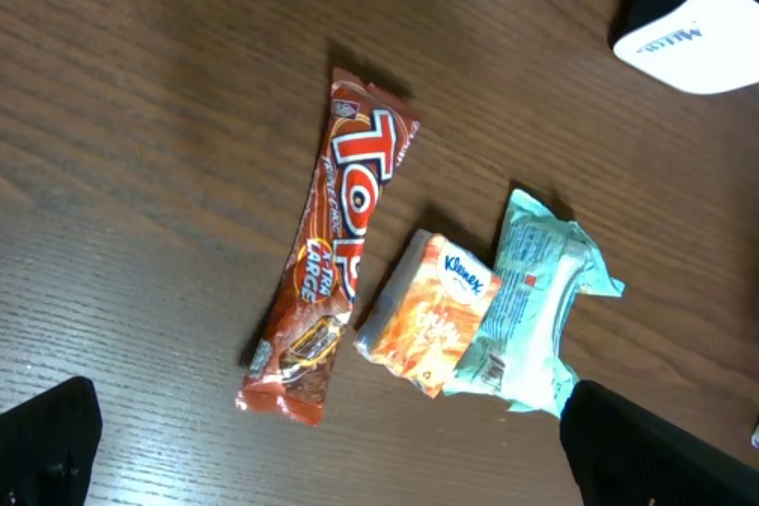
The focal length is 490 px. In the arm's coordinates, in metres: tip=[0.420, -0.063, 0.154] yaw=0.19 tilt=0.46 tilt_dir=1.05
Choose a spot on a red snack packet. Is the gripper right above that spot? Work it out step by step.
Red snack packet: pixel (372, 128)
Where the gripper would land: (226, 268)
Error right in the image ≈ 0.063 m
Error up in the image ≈ 0.068 m
Image right, in the arm's axes = (cos(yaw), sin(yaw)) = (cos(0.19), sin(0.19)) = (0.982, 0.189)
Image up, in the arm's axes = (-sin(yaw), cos(yaw)) = (-0.189, 0.982)
Move = error right × image right + error up × image up = 0.063 × (0.982, 0.189) + 0.068 × (-0.189, 0.982) = (0.049, 0.079) m
Target = tip + move = (0.420, -0.063) + (0.049, 0.079) = (0.469, 0.016) m
Length of the move = √(0.049² + 0.079²) = 0.093 m
Lined up (within 0.02 m)? 0.093 ≥ 0.02, so no
